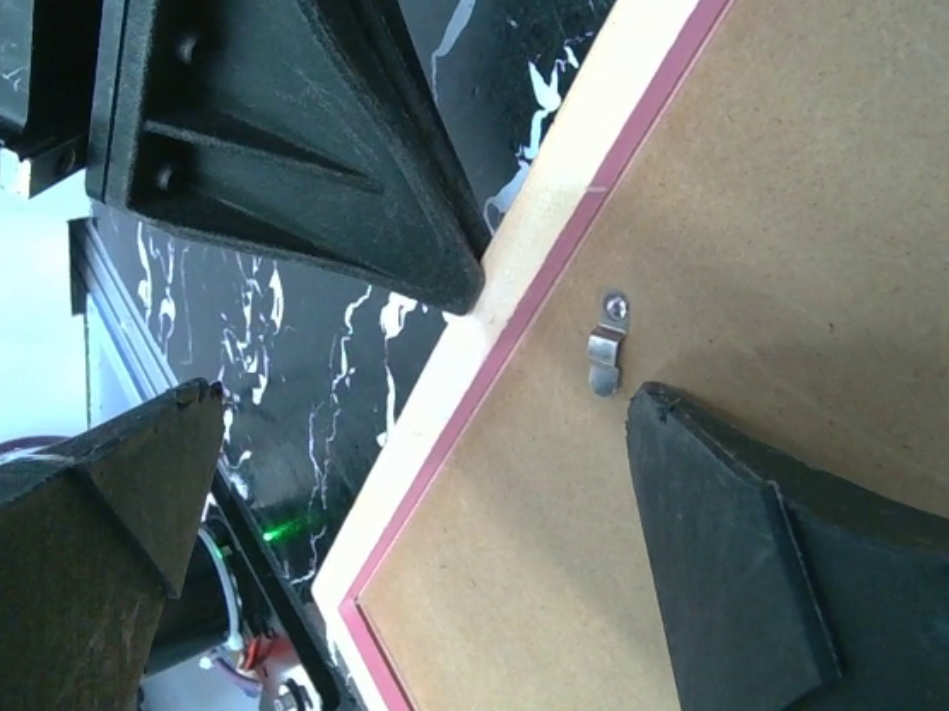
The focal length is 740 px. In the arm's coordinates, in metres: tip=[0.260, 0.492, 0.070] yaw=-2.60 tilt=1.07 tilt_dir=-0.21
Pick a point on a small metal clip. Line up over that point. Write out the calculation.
Small metal clip: pixel (604, 346)
Where the gripper would land: (562, 359)
Error right in the picture ≈ 0.013 m
Error up in the picture ≈ 0.006 m
Picture right, in the arm's axes = (cos(yaw), sin(yaw)) = (cos(-2.60), sin(-2.60)) = (-0.857, -0.516)
Picture up, in the arm's axes = (-sin(yaw), cos(yaw)) = (0.516, -0.857)
Move = error right × picture right + error up × picture up = 0.013 × (-0.857, -0.516) + 0.006 × (0.516, -0.857) = (-0.008, -0.012) m
Goal = tip + move = (0.260, 0.492) + (-0.008, -0.012) = (0.252, 0.480) m
Length of the move = √((-0.008)² + (-0.012)²) = 0.014 m
Already lined up (within 0.02 m)? 0.014 < 0.02, so yes
